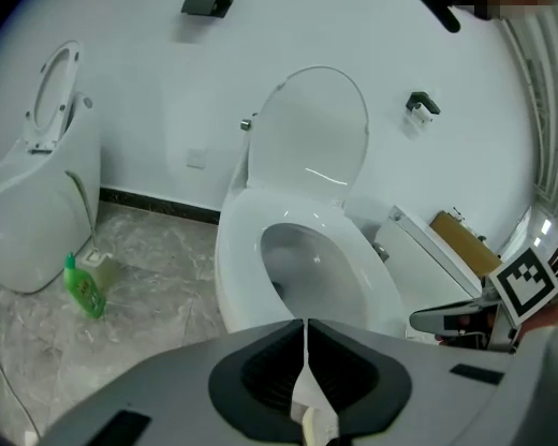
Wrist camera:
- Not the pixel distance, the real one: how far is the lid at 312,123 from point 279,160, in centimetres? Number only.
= 14.5
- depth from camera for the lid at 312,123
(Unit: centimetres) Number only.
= 42.6
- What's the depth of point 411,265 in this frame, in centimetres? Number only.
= 61.4
